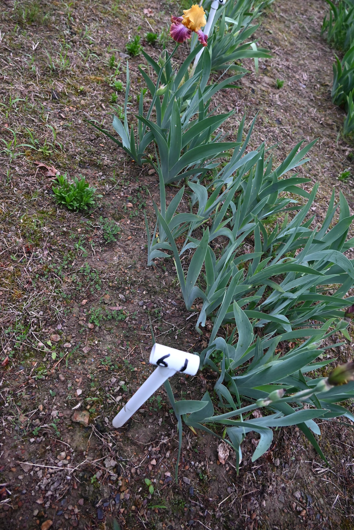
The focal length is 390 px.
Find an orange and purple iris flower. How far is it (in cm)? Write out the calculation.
Position in the image: (189, 25)
Edge pixels: (171, 37), (204, 14)
Span in pixels = √((204 - 171)² + (37 - 14)²) = 40 px
Physical span ≈ 11.7 cm
Depth = focal length · physical span / span in pixels = 390 · 11.7 / 40 = 114.1 cm
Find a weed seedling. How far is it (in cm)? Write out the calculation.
Position in the image: (74, 193)
Edge pixels: (53, 186), (101, 196)
Span in pixels = √((101 - 53)² + (196 - 186)²) = 49 px
Physical span ≈ 14.8 cm
Depth = focal length · physical span / span in pixels = 390 · 14.8 / 49 = 117.8 cm
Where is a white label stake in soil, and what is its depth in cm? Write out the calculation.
Position in the image: (158, 378)
Edge pixels: (112, 423), (184, 351)
Span in pixels = √((184 - 112)² + (423 - 351)²) = 102 px
Physical span ≈ 17.3 cm
Depth = focal length · physical span / span in pixels = 390 · 17.3 / 102 = 66.1 cm
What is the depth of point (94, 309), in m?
1.05
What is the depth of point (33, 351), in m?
0.95
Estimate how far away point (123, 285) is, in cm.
111.1
